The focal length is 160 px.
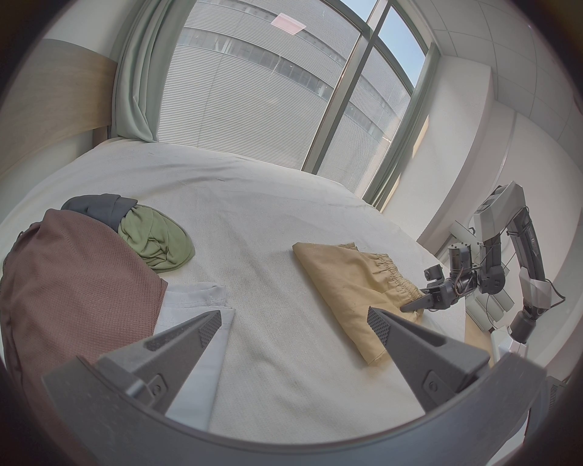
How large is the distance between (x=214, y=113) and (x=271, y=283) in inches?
46.62

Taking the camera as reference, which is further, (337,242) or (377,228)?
(377,228)

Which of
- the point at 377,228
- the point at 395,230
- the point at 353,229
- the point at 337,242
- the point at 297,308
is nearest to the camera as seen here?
the point at 297,308

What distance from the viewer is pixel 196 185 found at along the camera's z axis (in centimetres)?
40.7

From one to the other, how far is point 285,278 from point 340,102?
1522 millimetres

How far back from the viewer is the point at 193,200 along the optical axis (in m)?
0.345

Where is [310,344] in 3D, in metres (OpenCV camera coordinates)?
(0.026, 0.151, 0.186)

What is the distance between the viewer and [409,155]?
62.19 inches

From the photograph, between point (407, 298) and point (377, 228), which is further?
point (377, 228)

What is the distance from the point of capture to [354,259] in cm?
32.6

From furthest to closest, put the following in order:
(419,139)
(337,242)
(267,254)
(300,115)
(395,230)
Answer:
(419,139), (300,115), (395,230), (337,242), (267,254)

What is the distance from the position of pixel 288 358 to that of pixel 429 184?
2191 mm

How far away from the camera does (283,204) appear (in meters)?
0.530

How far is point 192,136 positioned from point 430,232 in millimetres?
2779

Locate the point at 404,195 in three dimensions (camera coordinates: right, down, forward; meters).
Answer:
(1.433, -0.480, 1.704)

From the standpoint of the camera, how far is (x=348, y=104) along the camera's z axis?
1134 millimetres

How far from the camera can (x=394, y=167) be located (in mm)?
1652

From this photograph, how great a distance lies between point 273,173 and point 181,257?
2.509 ft

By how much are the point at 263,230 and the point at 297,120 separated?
1248mm

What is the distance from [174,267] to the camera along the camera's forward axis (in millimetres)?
194

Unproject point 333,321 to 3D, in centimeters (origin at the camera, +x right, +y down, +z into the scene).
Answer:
(6.7, 14.1, 22.9)

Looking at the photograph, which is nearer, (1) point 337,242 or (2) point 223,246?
(2) point 223,246

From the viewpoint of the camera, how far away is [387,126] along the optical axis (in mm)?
1433
